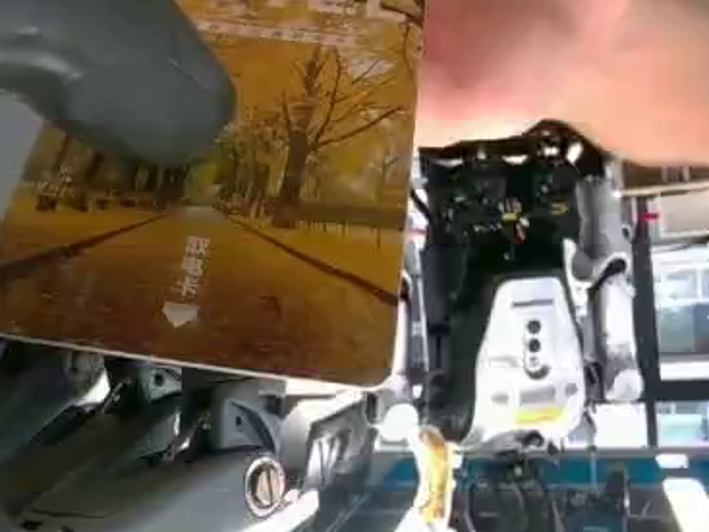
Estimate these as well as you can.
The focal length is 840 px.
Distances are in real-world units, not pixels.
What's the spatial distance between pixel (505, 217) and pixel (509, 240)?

0.06 m

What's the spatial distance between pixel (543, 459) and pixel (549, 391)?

0.23 m

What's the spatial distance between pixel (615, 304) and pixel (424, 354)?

0.49 m

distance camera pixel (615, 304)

2.08 m

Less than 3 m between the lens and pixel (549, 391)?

Yes

